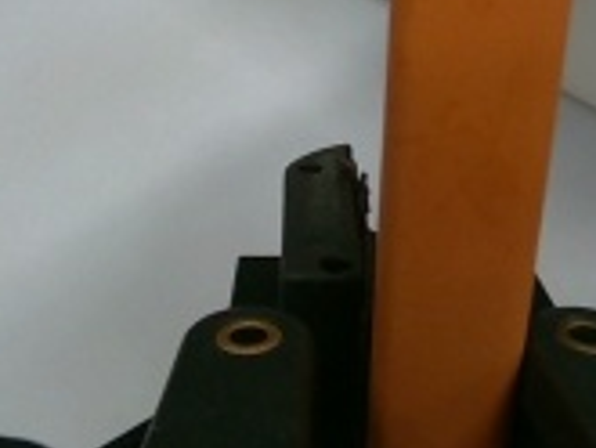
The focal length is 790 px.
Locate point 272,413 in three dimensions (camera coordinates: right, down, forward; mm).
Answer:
(-2, 16, 66)

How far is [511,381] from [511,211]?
0.056 feet

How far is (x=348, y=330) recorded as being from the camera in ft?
0.285

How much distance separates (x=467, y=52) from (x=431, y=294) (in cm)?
2.2

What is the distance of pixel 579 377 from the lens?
0.070 m

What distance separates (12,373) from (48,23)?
0.563 feet

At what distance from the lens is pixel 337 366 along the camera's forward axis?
3.44 inches

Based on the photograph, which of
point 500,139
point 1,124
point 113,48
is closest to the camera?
point 500,139

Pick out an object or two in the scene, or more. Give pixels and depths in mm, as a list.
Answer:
- case (482, 27): 61 mm

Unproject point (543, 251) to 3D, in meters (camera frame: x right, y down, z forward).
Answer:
(0.078, 0.008, 0.251)

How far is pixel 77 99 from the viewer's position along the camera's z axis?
0.308 metres

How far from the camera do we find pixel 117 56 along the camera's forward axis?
0.324 meters

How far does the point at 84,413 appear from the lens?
0.226m

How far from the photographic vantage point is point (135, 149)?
0.290 m

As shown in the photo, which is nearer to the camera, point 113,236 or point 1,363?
point 1,363

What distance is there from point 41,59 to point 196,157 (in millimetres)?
93

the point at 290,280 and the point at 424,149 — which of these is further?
the point at 290,280

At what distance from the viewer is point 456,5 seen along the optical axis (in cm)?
6.0
